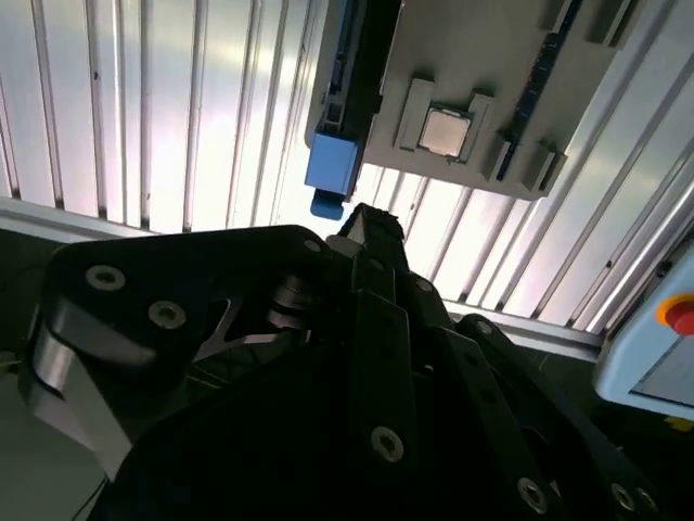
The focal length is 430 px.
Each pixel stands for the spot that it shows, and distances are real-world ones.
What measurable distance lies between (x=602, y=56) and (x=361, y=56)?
0.230 m

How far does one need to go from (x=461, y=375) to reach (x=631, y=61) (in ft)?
1.126

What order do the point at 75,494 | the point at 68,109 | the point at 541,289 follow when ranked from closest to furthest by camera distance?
the point at 68,109 → the point at 541,289 → the point at 75,494

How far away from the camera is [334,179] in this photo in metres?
0.206

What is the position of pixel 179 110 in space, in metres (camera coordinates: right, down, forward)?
(-0.136, -0.122, 0.352)

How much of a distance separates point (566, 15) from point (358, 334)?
0.976 feet

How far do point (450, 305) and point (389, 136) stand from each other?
7.51 inches

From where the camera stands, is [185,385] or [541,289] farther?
[541,289]

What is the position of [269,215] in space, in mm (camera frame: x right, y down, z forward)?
(-70, -40, 399)

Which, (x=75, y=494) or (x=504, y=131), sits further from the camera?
(x=75, y=494)

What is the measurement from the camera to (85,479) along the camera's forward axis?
1.425 meters

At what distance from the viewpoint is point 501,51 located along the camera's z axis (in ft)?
1.015

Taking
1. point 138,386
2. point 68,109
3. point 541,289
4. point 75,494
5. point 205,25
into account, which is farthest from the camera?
point 75,494

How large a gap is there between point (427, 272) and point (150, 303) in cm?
37.0

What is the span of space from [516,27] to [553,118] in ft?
0.247

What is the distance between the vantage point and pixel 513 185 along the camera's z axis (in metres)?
0.361

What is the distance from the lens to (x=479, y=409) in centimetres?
7.8

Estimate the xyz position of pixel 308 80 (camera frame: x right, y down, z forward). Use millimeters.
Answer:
(-28, -139, 336)

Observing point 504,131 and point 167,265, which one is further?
point 504,131

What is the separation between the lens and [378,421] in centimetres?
6.7

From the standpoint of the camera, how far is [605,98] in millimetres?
331

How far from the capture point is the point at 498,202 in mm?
382

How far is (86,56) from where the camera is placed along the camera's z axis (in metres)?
0.334
